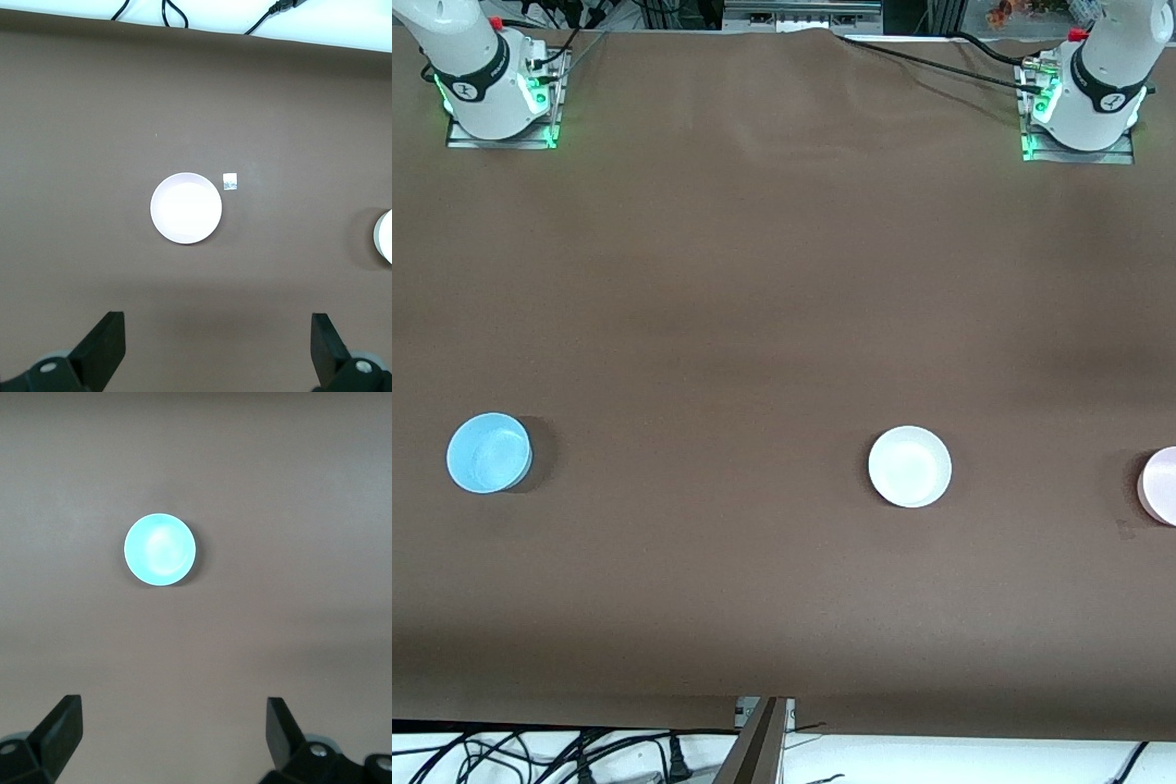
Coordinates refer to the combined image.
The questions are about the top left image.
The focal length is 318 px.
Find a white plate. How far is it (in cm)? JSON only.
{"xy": [186, 207], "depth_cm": 57.2}
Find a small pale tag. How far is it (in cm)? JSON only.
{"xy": [230, 182], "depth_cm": 58.0}
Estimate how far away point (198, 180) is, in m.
0.569
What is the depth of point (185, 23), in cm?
57.5
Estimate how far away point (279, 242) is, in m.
0.580
